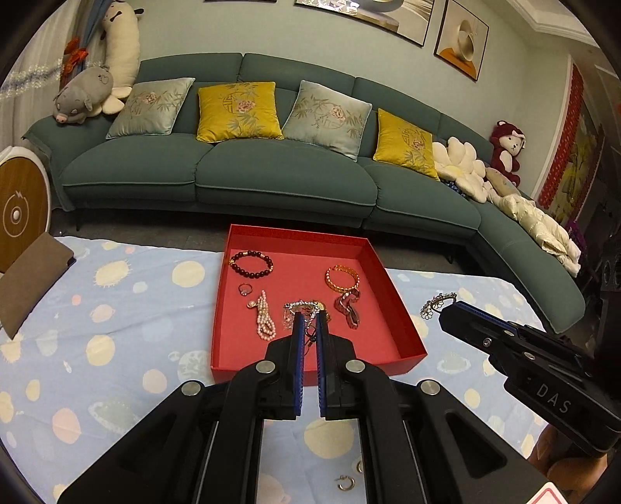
**Which sits closer to the camera, pixel (x=349, y=217) or pixel (x=491, y=410), in this frame?**
pixel (x=491, y=410)

**What's the spatial distance between pixel (x=423, y=217) and pixel (x=455, y=157)? Roughly is fine.**
77 centimetres

**dist pixel (x=377, y=152) to pixel (x=334, y=109)? Roughly is fine.**
33 centimetres

**Compute the depth of pixel (x=423, y=217) in camera coordinates. Roughly is fine.**
98 centimetres

**Need depth of pixel (x=455, y=157) from the camera. Roughly is fine.**
131 centimetres

**What is the distance between the camera and pixel (x=377, y=152)? Roughly is fine.**
118 centimetres

**Please tell me the depth of pixel (x=334, y=109) as seen from the camera. Roughly is fine.**
106 centimetres

**Work out how far pixel (x=349, y=63) is from the camera's viewpoint. Roughly is fine.**
115 centimetres

